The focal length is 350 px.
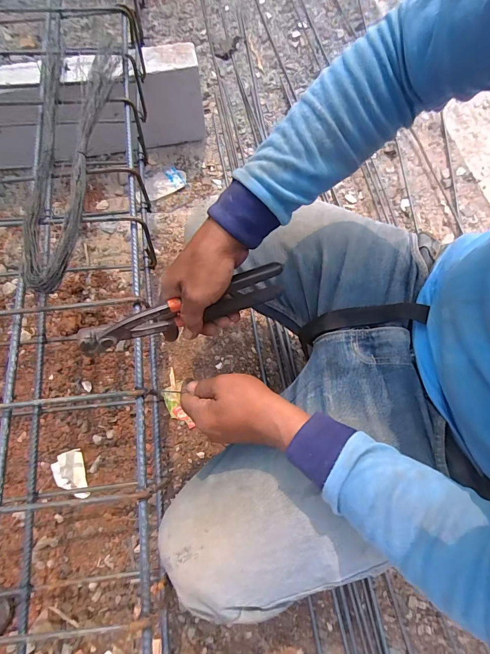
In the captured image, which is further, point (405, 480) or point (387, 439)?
point (387, 439)

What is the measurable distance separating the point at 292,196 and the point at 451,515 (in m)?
0.290

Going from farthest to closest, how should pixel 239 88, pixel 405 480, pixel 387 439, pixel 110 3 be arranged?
pixel 110 3 > pixel 239 88 > pixel 387 439 > pixel 405 480

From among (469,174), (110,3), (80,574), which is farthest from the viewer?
(110,3)

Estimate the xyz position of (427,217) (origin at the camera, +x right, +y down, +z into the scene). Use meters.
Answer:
(0.431, -0.260, 0.825)

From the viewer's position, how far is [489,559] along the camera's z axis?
231mm

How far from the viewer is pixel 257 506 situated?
0.358 metres

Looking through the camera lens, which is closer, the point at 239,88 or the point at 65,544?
the point at 65,544

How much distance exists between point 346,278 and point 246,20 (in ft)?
3.689

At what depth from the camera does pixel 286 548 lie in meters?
0.339

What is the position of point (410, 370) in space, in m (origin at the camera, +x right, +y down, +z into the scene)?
(0.174, 0.046, 0.368)

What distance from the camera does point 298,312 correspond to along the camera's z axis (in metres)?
0.468

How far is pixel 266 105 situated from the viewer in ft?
3.178

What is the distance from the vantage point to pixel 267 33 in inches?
42.24

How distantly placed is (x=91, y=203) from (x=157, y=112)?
26.6 centimetres

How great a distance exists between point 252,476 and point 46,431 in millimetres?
476

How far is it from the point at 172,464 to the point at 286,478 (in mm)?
335

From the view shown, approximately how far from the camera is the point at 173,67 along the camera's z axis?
0.746m

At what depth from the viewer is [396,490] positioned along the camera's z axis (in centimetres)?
27.5

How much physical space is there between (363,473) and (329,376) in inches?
5.04

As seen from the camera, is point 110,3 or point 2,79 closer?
point 2,79

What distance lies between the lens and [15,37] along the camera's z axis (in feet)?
3.497

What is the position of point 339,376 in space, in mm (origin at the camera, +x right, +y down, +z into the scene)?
(107, 55, 393)
